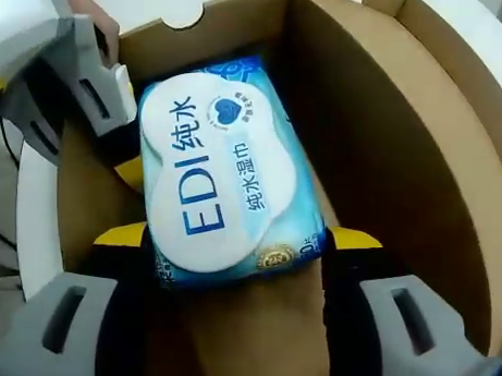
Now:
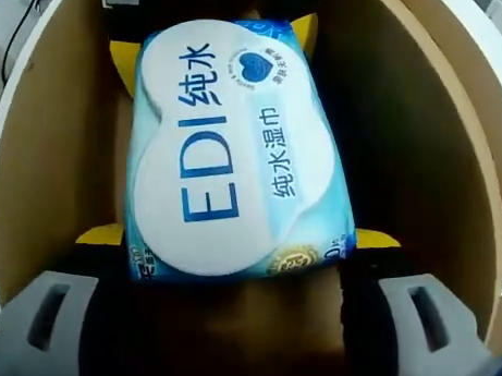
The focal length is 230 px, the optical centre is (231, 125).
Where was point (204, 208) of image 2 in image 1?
moved
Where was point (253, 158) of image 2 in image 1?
moved
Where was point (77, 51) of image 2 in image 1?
[96, 197]
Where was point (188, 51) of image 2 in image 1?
moved
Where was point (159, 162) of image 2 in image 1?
moved
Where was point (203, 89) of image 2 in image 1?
moved
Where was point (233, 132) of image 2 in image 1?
moved
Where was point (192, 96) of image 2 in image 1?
moved
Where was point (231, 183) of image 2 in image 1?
moved
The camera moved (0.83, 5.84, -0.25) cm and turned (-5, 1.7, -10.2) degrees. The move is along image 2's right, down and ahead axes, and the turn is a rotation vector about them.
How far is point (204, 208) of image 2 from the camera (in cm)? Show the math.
In image 1: it moved, so can't triangulate
Estimated depth ≈ 6.8 cm
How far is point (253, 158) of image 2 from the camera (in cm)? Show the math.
In image 1: it moved, so can't triangulate
Estimated depth ≈ 7.6 cm
